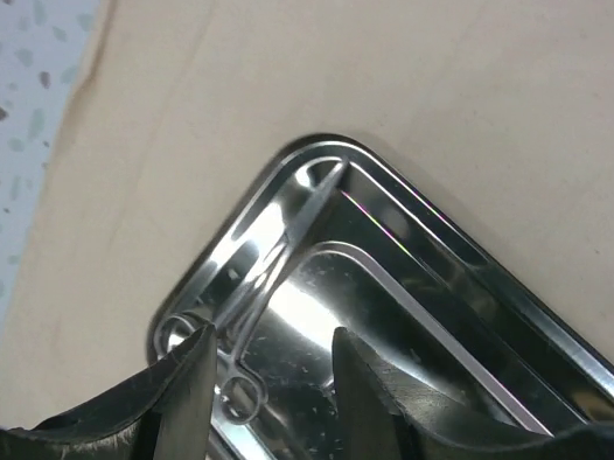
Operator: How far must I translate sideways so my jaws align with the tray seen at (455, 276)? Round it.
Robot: right by 7 centimetres
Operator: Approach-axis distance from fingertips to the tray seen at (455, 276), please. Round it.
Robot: 4 centimetres
